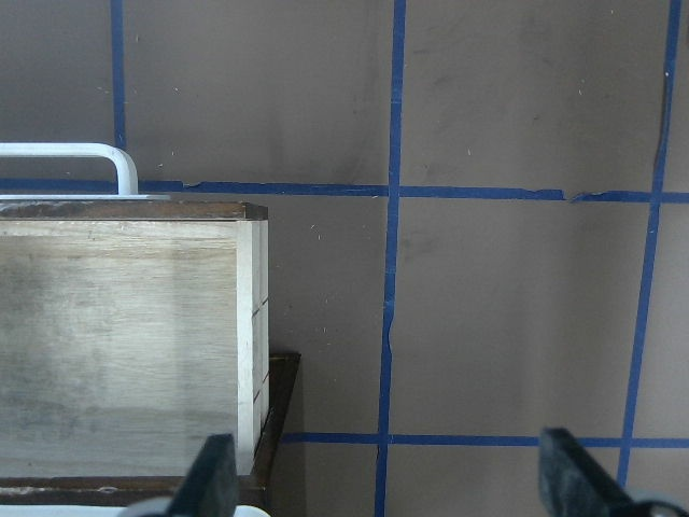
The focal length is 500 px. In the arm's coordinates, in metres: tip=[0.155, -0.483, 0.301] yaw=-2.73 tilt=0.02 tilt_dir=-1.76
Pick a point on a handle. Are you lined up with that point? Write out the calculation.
Handle: pixel (13, 150)
Spot straight below the gripper: (359, 292)
Error right in the picture ≈ -0.206 m
Error up in the picture ≈ 0.116 m
Picture right, in the arm's axes = (cos(yaw), sin(yaw)) = (cos(-2.73), sin(-2.73)) = (-0.916, -0.400)
Picture up, in the arm's axes = (-sin(yaw), cos(yaw)) = (0.400, -0.916)
Move = error right · picture right + error up · picture up = -0.206 · (-0.916, -0.400) + 0.116 · (0.400, -0.916) = (0.235, -0.024) m
Goal = tip + move = (0.155, -0.483) + (0.235, -0.024) = (0.390, -0.507) m
Length of the move = √(0.235² + (-0.024)²) = 0.236 m
Lined up (within 0.02 m)? 0.236 ≥ 0.02, so no
